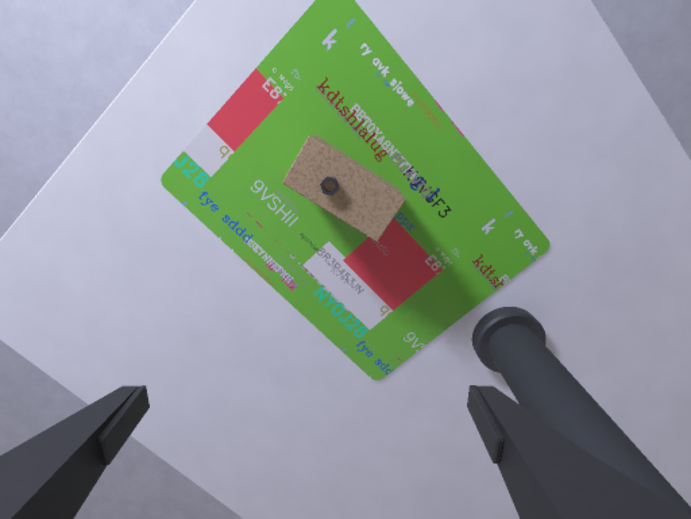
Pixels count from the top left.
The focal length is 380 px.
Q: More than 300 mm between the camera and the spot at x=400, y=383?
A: yes
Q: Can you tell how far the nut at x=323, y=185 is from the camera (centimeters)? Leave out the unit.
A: 35.9
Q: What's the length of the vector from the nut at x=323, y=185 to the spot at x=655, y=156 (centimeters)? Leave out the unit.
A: 38.8
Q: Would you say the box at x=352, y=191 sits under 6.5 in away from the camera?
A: no
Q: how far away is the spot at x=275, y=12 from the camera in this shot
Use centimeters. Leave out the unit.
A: 39.4
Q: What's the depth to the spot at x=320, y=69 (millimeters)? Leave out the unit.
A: 409
